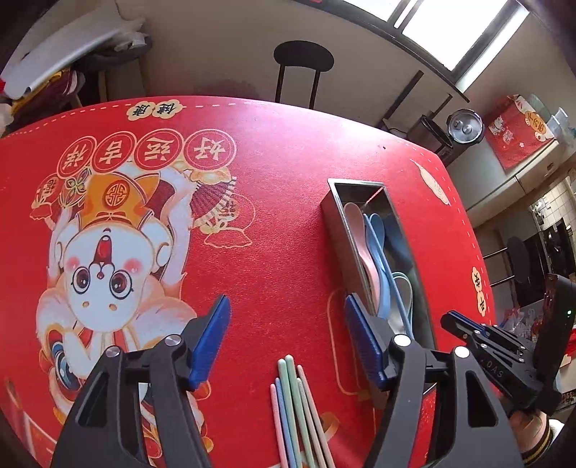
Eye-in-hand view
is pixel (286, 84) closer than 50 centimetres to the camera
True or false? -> False.
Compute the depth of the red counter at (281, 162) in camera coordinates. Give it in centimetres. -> It's roughly 29.2 centimetres from the lens.
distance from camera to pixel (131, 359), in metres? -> Depth: 0.061 metres.
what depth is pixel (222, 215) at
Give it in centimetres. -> That's 23.5 centimetres.
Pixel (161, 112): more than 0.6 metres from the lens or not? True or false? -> False.
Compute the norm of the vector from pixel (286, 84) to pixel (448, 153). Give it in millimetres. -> Just about 967 millimetres.
